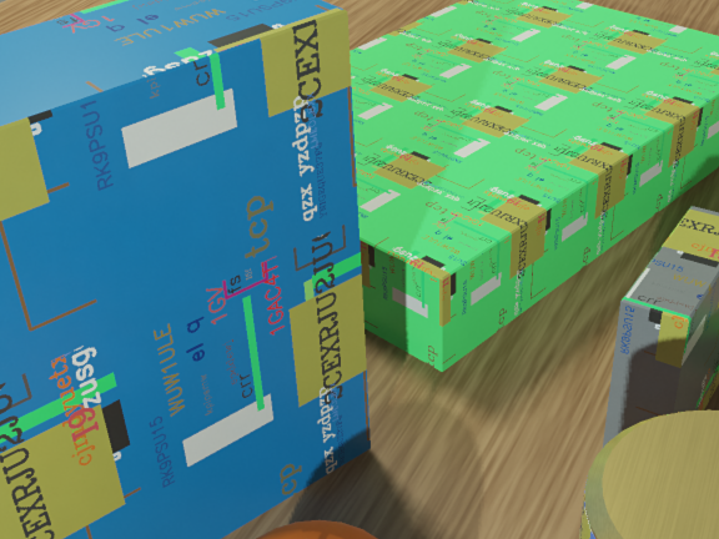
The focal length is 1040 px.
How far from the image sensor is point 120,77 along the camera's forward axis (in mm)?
294

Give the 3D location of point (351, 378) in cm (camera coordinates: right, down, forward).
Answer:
(-0.3, 4.3, 40.9)

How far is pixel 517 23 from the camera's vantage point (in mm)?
680

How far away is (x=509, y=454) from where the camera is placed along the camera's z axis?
1.419 ft

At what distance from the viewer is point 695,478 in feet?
0.885

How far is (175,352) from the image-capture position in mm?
344

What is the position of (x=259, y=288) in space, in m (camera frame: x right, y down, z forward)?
(-0.035, 0.007, 0.356)

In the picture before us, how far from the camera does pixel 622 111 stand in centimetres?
56.9

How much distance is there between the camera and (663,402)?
0.391 meters

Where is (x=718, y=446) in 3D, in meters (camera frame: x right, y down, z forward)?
(0.096, 0.047, 0.279)

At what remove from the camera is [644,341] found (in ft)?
1.251

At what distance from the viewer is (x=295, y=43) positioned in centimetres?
32.1

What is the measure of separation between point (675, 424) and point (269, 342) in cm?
14.7
